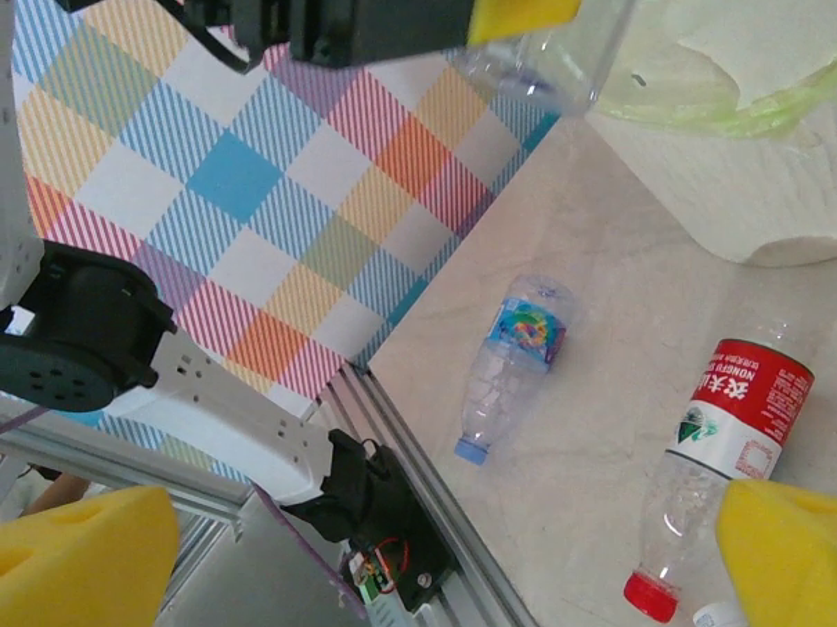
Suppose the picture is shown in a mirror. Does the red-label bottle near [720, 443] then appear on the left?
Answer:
Yes.
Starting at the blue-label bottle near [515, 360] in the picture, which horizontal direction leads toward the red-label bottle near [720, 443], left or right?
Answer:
Right.
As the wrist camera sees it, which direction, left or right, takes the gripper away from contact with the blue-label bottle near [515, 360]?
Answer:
Left.
